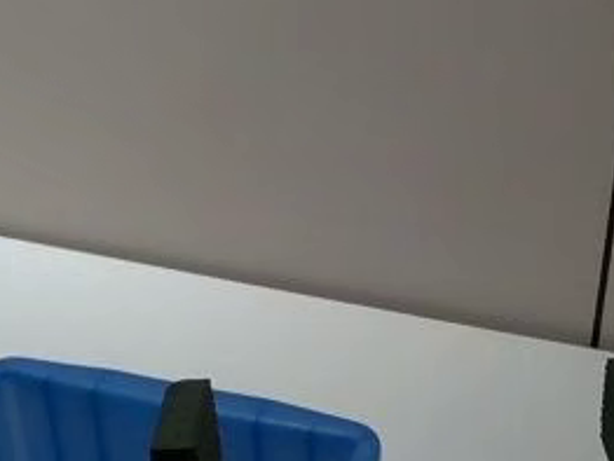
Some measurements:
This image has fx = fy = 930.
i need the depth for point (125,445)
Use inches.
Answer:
16.1in
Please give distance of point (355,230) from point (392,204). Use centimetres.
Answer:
3.2cm
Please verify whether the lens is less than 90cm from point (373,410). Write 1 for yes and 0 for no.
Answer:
1
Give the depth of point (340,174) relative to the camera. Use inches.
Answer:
21.6in
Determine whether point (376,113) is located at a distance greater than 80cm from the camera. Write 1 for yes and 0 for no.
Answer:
0
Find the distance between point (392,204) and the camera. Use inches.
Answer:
21.4in
